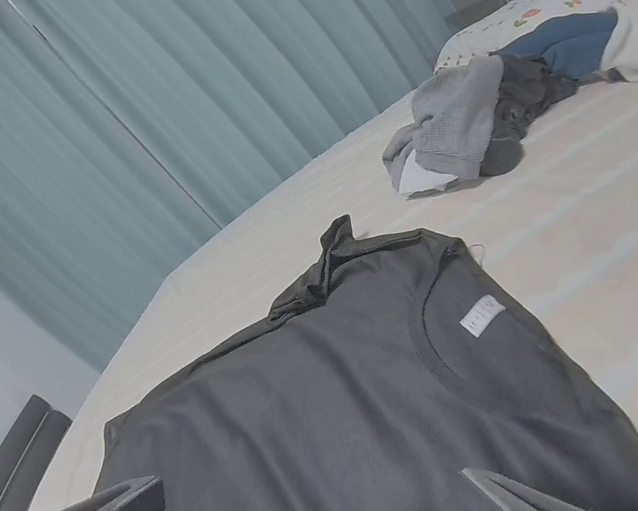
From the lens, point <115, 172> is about 155.1 centimetres away.
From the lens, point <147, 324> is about 100.9 centimetres away.
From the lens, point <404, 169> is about 46.6 centimetres away.
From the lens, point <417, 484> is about 15.0 centimetres away.
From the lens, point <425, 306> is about 26.6 centimetres away.
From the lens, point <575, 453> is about 11.3 centimetres away.
